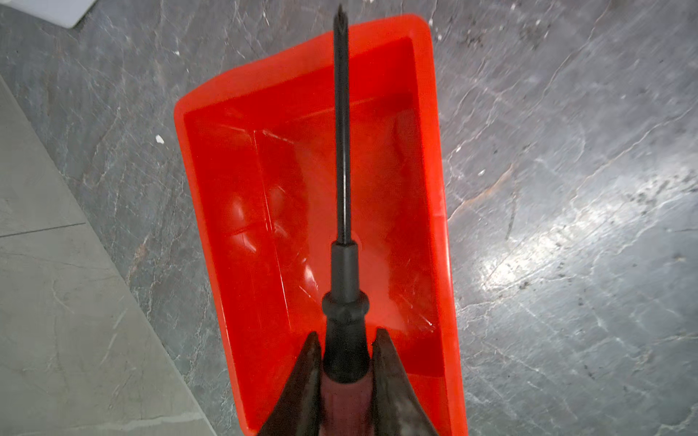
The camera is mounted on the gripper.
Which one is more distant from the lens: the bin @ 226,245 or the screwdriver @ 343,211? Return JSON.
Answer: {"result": "bin"}
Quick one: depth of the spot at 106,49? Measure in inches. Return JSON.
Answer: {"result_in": 9.0}
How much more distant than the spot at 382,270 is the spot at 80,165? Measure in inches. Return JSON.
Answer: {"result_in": 3.8}
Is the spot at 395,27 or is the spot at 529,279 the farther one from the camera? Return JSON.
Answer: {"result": "spot at 529,279"}
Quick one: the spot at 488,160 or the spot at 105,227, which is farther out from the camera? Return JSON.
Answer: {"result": "spot at 105,227"}
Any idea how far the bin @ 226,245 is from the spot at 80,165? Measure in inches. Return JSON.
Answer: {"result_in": 10.0}
